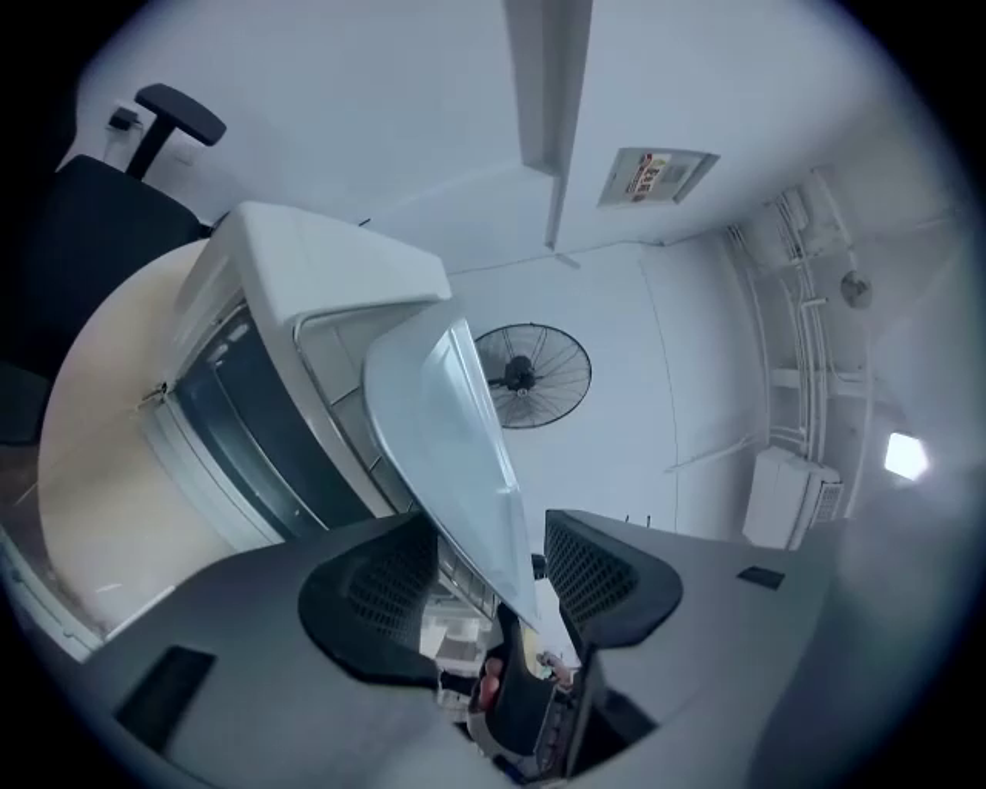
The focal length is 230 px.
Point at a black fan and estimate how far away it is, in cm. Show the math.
Position in the image: (539, 370)
Endpoints: (523, 323), (554, 420)
Apparent size = √((554 - 523)² + (420 - 323)²) = 102 px
Physical size ≈ 59.3 cm
Depth = focal length × physical size / apparent size = 230 × 59.3 / 102 = 133.7 cm
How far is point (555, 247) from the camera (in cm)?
137.4
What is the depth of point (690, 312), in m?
1.41
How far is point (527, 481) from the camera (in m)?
1.74
